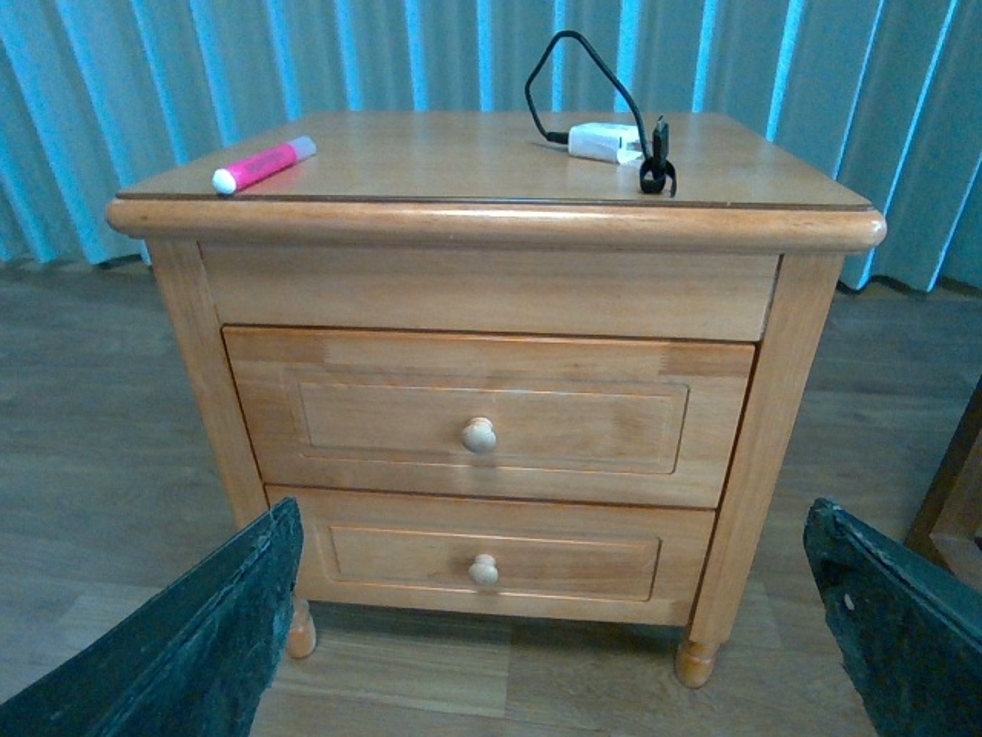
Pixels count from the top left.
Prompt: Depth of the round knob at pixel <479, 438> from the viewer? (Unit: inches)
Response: 17.4

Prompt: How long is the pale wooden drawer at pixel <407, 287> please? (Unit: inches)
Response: 14.4

